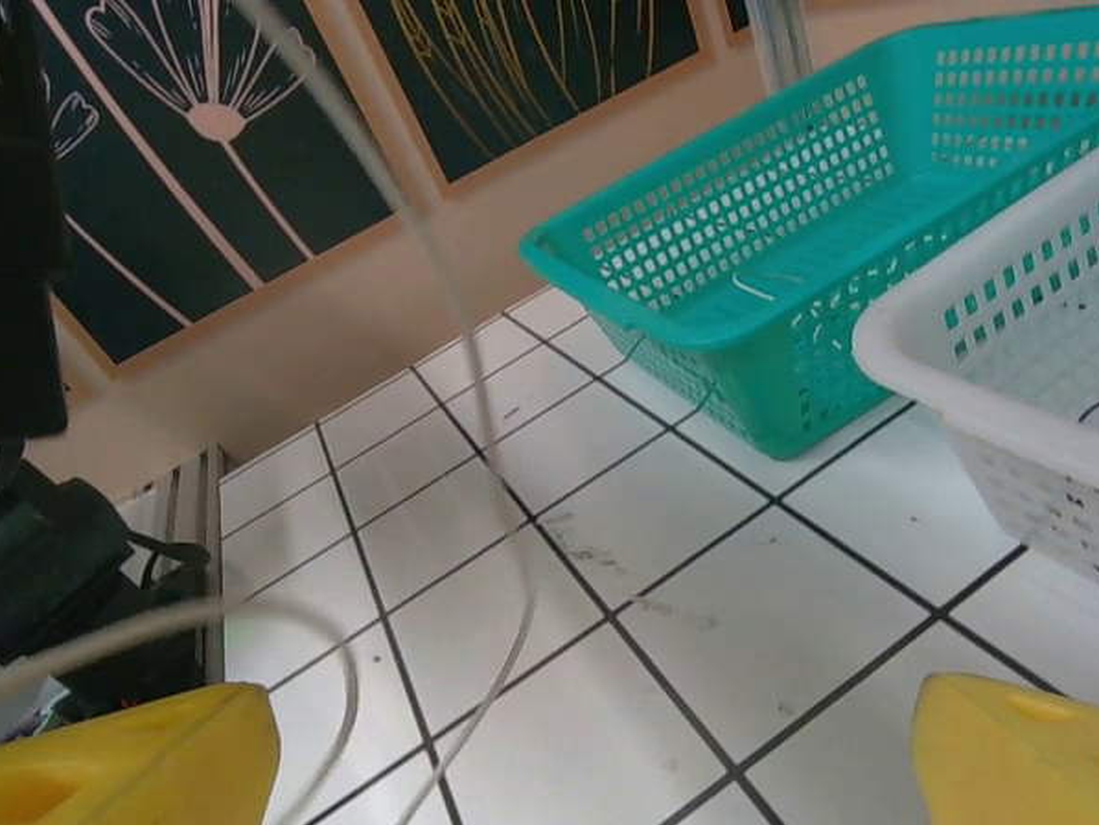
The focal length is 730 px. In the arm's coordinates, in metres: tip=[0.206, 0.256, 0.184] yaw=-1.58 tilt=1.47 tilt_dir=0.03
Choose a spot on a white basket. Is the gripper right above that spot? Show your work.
White basket: at (1033, 323)
Spot straight below the gripper: below the image
Gap right in the image ≈ 0.154 m
Gap up in the image ≈ 0.210 m
Image right, in the arm's axes = (cos(yaw), sin(yaw)) = (cos(-1.58), sin(-1.58)) = (-0.009, -1.000)
Image up, in the arm's axes = (-sin(yaw), cos(yaw)) = (1.000, -0.009)
Move = gap right × image right + gap up × image up = 0.154 × (-0.009, -1.000) + 0.210 × (1.000, -0.009) = (0.209, -0.156) m
New position = tip + move = (0.206, 0.256) + (0.209, -0.156) = (0.415, 0.100) m
Length of the move = √(0.209² + (-0.156)²) = 0.261 m
Lined up (within 0.02 m)? 0.261 ≥ 0.02, so no
